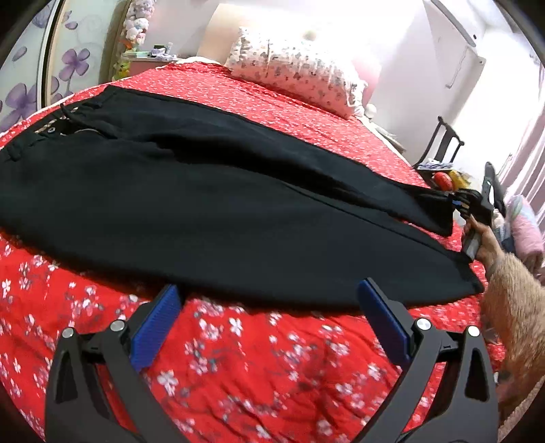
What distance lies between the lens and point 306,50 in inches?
32.15

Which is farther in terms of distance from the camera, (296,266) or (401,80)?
(401,80)

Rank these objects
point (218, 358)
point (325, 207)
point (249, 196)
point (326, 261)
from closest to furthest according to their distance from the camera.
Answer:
1. point (218, 358)
2. point (326, 261)
3. point (249, 196)
4. point (325, 207)

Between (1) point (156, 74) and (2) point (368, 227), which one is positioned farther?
(1) point (156, 74)

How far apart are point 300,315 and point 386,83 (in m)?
2.198

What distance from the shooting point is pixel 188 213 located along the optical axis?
0.162 metres

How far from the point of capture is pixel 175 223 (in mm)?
147

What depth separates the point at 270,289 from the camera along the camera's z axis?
0.130 meters

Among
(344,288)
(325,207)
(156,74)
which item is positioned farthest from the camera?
(156,74)

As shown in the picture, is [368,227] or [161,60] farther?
[161,60]

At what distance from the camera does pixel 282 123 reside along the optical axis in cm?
53.5

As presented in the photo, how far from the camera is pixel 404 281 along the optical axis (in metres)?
0.206

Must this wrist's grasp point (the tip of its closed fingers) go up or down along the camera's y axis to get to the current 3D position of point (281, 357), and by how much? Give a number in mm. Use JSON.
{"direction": "down", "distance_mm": 41}

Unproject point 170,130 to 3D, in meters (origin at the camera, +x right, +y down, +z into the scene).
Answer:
(-0.131, -0.119, 0.229)

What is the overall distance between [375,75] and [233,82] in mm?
1393

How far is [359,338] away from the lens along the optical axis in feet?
0.406

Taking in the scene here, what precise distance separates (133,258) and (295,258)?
0.416 feet

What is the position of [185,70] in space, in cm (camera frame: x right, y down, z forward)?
(-40.2, -71.1, 72.5)

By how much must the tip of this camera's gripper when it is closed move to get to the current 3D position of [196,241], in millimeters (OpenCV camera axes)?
(-54, -22, 12)

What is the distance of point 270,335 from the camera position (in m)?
0.109

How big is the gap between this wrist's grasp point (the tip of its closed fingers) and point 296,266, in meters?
0.042

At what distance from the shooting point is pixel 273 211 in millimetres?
212

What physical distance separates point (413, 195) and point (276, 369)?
52.8 cm

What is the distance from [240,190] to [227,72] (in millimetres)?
1129

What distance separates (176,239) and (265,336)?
0.087 metres

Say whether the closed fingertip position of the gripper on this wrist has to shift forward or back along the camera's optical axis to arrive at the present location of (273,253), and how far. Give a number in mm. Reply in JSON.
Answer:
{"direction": "forward", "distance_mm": 41}

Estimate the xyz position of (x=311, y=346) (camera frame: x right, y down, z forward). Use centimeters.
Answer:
(2.5, 7.6, 11.1)
